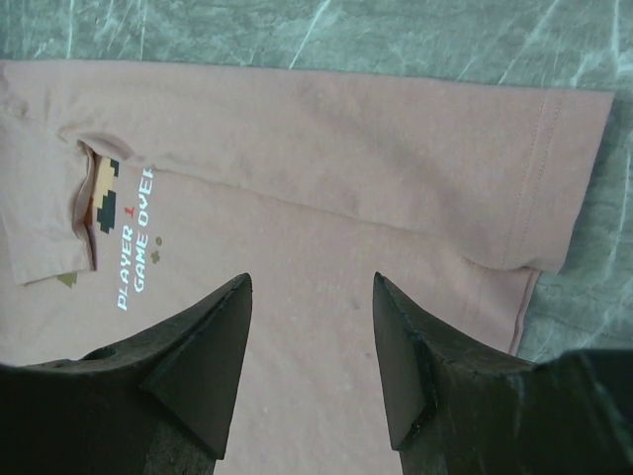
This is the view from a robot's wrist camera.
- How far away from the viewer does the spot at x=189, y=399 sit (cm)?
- approx. 8.3 centimetres
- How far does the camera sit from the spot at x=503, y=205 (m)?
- approx. 0.185 metres
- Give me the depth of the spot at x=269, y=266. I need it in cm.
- approx. 26.8 centimetres
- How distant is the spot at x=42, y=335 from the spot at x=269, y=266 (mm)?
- approx. 346 millimetres
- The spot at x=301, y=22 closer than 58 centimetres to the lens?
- yes
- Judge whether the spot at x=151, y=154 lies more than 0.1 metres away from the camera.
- yes
